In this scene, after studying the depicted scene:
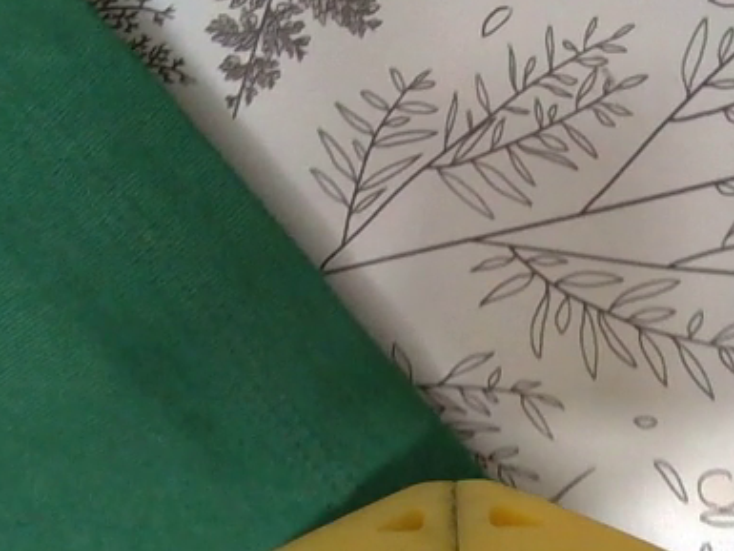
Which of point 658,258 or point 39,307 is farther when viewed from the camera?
point 39,307

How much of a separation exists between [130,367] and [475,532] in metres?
0.07

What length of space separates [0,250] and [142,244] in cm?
2.7

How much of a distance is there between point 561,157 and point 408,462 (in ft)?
0.16

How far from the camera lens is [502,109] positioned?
0.10 metres

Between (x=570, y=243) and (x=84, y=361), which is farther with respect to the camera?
(x=84, y=361)

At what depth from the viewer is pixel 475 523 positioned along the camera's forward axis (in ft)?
0.26

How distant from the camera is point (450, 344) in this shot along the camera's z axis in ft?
0.35

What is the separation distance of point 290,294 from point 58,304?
4.0cm

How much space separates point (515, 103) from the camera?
0.10 meters

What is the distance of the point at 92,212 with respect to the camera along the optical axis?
0.390ft

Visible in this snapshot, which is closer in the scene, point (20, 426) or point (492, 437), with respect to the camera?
point (492, 437)

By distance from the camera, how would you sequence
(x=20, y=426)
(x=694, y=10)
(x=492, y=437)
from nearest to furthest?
1. (x=694, y=10)
2. (x=492, y=437)
3. (x=20, y=426)

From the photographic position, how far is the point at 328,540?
7.7 cm

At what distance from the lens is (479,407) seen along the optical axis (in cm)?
10.9

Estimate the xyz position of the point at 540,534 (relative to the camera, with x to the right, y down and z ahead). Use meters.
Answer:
(0.018, 0.026, 0.075)

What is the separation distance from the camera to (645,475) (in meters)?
0.10

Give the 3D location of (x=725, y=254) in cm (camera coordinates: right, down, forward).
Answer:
(4.7, -0.3, 9.3)

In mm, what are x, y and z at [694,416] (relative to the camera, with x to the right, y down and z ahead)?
(45, 19, 99)

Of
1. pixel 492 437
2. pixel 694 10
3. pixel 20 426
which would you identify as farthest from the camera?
pixel 20 426

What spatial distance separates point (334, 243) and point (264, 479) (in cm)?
3.9

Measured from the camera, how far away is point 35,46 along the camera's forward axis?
0.375ft

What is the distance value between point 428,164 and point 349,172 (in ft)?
0.04
